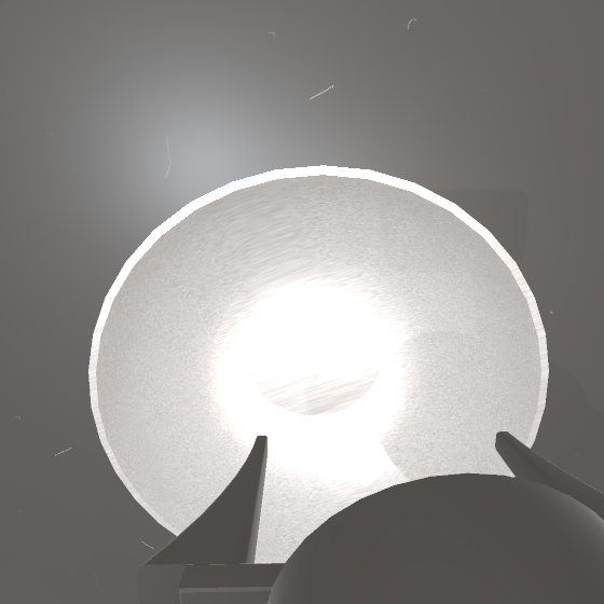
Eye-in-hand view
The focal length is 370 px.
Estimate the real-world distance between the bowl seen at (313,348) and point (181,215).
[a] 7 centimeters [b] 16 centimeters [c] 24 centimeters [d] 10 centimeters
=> [d] 10 centimeters
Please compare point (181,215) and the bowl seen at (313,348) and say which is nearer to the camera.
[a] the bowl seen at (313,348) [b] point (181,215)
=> [b] point (181,215)
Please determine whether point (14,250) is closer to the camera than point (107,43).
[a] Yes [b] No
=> [b] No
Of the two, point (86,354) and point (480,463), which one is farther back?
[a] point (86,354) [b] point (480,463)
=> [a] point (86,354)
